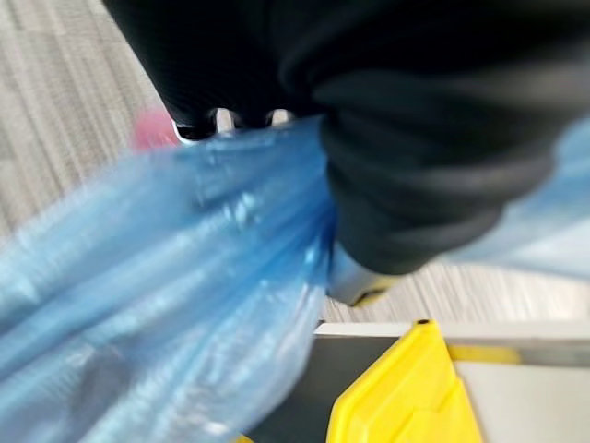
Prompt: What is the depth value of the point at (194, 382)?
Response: 11.1 cm

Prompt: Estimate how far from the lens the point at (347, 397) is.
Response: 36.7 cm

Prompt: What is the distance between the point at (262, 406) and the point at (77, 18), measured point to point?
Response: 83.3 cm

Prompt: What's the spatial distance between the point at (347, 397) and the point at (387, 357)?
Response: 8.6 cm

